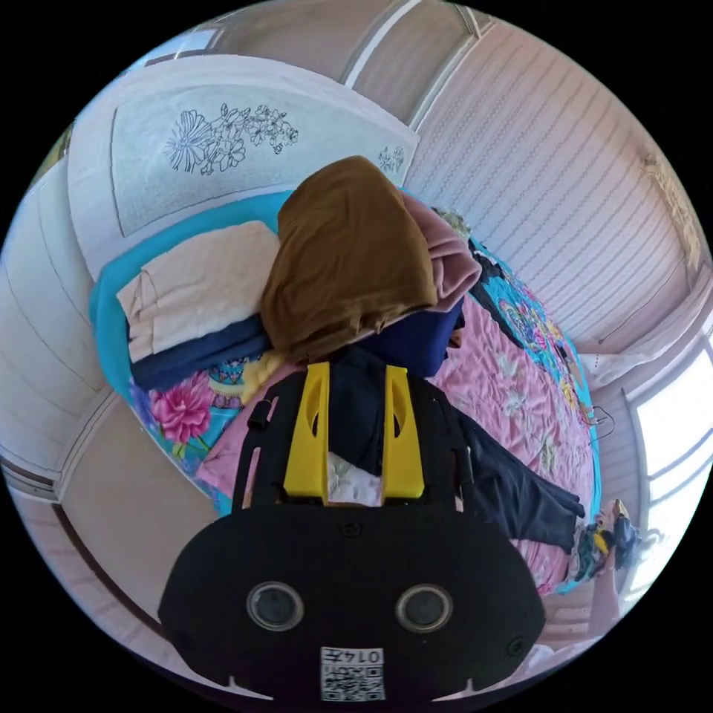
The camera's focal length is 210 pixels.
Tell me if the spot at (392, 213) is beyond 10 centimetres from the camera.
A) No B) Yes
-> B
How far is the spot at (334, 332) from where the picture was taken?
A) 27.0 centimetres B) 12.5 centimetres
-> A
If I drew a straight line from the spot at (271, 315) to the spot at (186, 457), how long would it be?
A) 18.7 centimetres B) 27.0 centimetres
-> B
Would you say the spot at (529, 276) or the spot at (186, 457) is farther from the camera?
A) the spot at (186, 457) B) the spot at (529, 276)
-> B
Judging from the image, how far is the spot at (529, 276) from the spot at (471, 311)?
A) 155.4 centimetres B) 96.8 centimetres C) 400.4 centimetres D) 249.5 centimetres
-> A
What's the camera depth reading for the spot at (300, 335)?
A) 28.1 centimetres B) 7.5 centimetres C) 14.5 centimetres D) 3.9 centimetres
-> A
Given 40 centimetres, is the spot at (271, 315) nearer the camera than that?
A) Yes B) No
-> A
